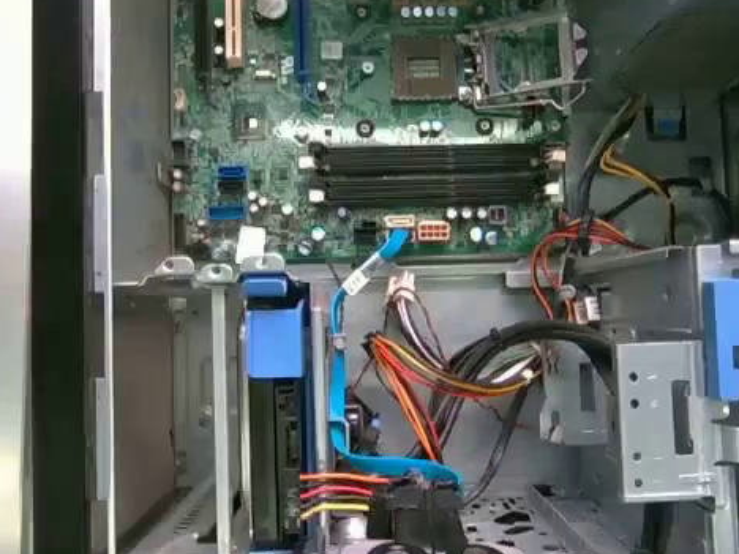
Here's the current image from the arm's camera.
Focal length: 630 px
Question: Please report the distance between the lens and the surface at (423, 43).
a) 0.39 m
b) 0.12 m
c) 0.21 m
d) 0.71 m
Answer: a

Question: The drive cage at (180, 414) is how far from the camera?
a) 0.70 m
b) 0.36 m
Answer: b

Question: The surface at (360, 483) or the surface at (472, 119), which one's closer?
a) the surface at (360, 483)
b) the surface at (472, 119)
Answer: a

Question: How far from the camera would you say the surface at (468, 161) is?
a) 0.39 m
b) 0.12 m
c) 0.21 m
d) 0.69 m
Answer: a

Question: Give the depth of the surface at (588, 90) relative to the camera.
a) 0.23 m
b) 0.38 m
Answer: b

Question: the depth at the surface at (416, 54)?
a) 0.39 m
b) 0.26 m
Answer: a

Question: Where along the depth axis is the surface at (202, 168), counting from the camera?
a) 0.69 m
b) 0.38 m
Answer: b

